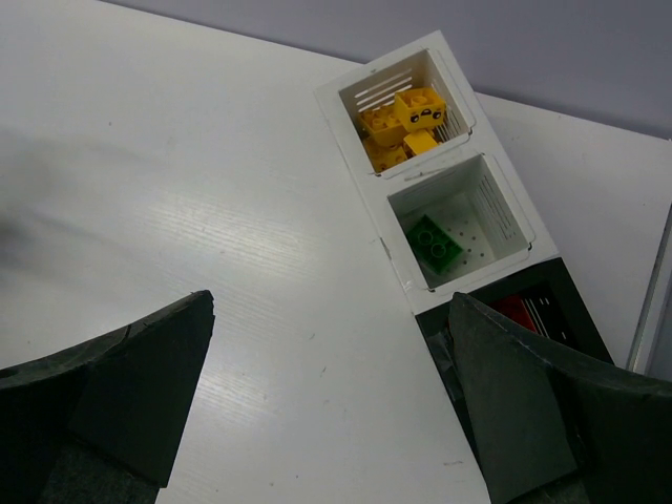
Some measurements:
Which side of the image, right or left, is nearer to the red brick near column 520, row 310?
right
Suppose a fan blew on the red brick near column 520, row 310 from the side that faces the centre of the picture. Which way would it get pushed, right or left?
right
